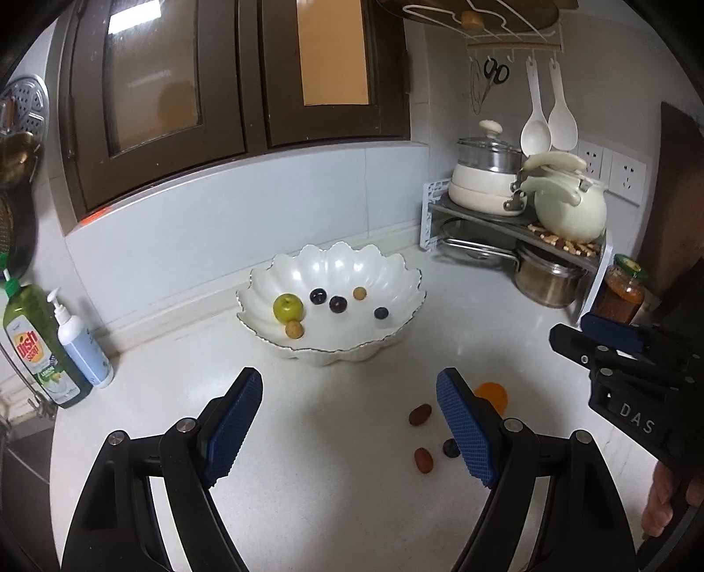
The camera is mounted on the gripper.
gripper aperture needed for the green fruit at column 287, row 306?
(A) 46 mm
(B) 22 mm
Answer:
A
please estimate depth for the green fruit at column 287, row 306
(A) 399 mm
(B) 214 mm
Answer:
A
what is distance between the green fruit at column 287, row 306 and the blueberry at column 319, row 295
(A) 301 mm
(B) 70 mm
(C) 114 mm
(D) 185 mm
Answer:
B
